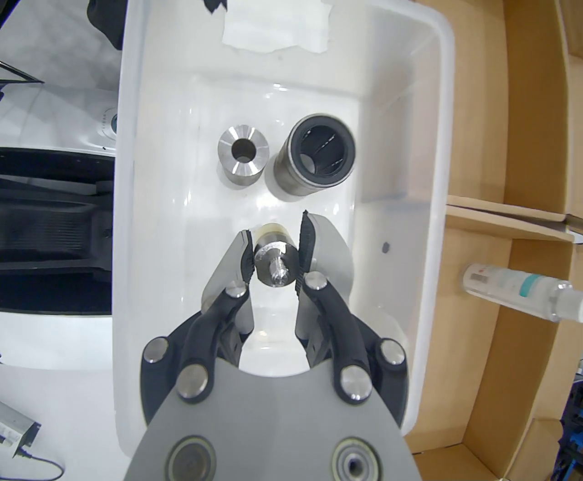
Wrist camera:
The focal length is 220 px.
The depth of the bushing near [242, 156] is 0.173m.
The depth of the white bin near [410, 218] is 0.156m.
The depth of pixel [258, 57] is 0.175m.
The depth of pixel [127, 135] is 0.105m.
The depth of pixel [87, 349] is 0.397m.
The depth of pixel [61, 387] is 0.404m.
